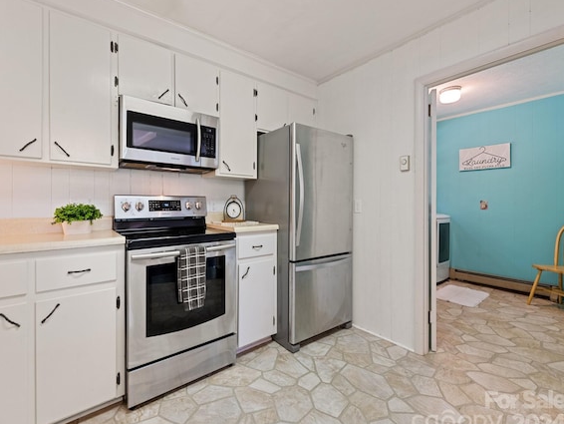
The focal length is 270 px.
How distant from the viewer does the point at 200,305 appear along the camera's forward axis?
182cm

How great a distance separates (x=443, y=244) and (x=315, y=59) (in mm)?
3309

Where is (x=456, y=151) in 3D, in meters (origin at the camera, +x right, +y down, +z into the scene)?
(2.74, -0.96, 4.46)

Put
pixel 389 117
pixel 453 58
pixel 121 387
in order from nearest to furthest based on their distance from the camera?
pixel 121 387 < pixel 453 58 < pixel 389 117

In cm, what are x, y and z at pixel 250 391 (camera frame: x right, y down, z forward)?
(-21, 115, 177)

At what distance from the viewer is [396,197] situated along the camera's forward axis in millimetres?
2408

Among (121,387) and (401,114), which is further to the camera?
(401,114)

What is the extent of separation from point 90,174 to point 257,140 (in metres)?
1.39

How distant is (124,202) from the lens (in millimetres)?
1958

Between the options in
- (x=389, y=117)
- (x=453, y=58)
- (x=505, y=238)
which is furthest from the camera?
(x=505, y=238)

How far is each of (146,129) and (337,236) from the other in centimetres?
180

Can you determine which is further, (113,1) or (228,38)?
(228,38)

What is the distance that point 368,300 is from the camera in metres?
2.63

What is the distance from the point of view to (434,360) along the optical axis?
2.19m

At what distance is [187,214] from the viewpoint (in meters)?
2.29

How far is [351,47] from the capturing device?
2.40 meters

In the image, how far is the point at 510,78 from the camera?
315cm

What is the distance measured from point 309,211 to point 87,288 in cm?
162

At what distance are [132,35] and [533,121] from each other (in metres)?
4.69

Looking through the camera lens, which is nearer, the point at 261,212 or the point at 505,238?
the point at 261,212

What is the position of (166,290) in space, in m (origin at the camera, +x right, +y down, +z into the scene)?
(-0.73, 0.49, 1.70)

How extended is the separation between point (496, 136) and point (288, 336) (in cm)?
405

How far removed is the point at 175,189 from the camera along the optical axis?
2.34 metres
